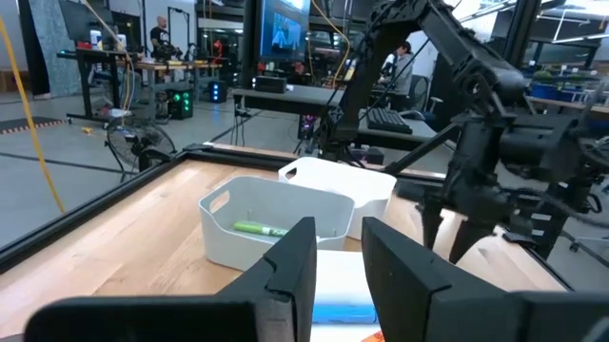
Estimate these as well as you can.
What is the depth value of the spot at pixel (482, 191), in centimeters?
37.0 cm or so.

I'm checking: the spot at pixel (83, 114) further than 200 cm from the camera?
Yes

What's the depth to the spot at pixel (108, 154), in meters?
Maybe 2.920 m.

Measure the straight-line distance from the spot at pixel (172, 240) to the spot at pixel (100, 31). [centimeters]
Around 417.0 cm, point to point.

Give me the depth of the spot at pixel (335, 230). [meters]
It's 0.474 m away.

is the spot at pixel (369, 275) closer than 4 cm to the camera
No

